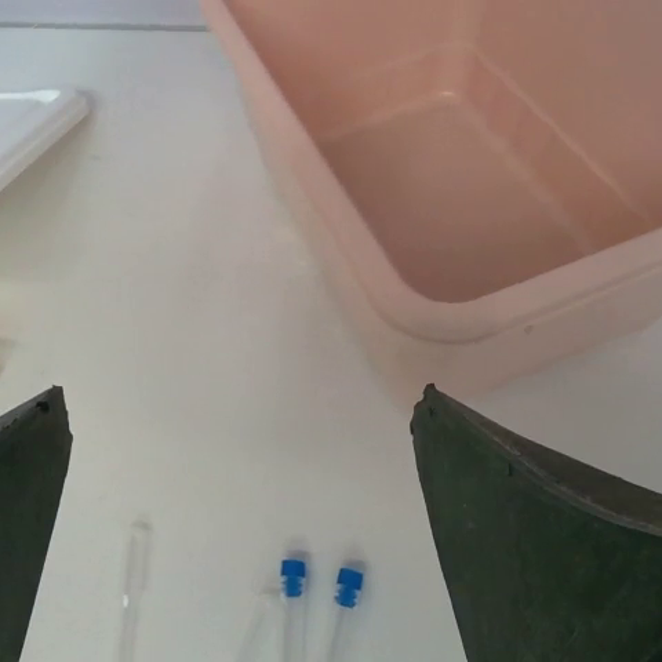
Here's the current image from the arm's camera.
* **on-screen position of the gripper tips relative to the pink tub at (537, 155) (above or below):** Below
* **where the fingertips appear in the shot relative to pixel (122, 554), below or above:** Above
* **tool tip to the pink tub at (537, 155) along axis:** 26.5 cm
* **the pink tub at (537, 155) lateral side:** Right
